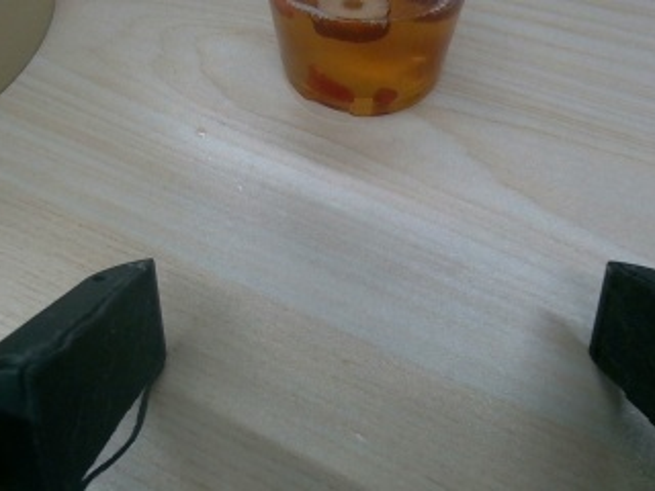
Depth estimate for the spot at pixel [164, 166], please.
12.1 centimeters
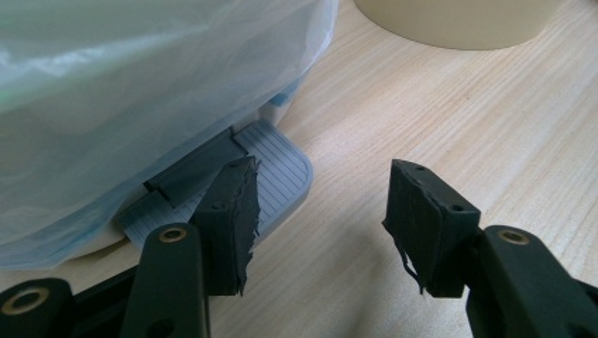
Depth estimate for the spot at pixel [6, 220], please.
7.0 centimeters
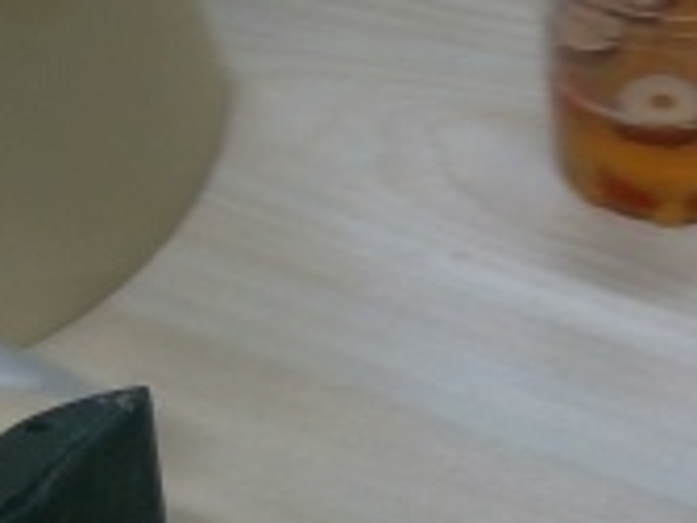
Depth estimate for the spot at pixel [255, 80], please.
24.1 centimeters
